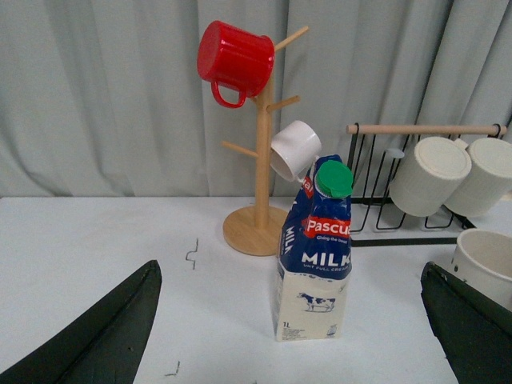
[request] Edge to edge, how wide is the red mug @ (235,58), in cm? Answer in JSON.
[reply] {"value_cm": 8.9}
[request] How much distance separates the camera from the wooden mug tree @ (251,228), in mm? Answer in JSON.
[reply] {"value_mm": 524}
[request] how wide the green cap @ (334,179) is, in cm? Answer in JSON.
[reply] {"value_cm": 3.0}
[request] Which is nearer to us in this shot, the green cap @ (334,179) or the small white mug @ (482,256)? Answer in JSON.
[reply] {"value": "green cap"}
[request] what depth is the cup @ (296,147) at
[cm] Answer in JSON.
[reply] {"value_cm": 45.9}
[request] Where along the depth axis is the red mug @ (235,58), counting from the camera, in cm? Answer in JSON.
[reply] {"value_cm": 34.7}
